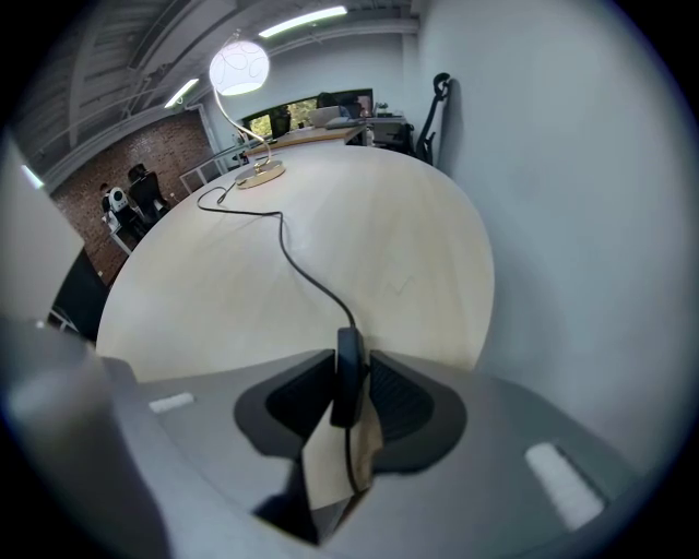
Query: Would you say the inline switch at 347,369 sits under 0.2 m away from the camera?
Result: Yes
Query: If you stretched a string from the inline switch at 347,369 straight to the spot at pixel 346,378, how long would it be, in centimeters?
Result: Around 0.6 cm
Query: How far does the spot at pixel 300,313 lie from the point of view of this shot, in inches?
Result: Around 5.4 in
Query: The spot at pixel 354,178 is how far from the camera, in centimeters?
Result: Around 31.6 cm
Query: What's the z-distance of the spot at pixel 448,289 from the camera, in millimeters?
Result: Around 139 mm
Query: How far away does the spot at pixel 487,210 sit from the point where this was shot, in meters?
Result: Around 0.580 m
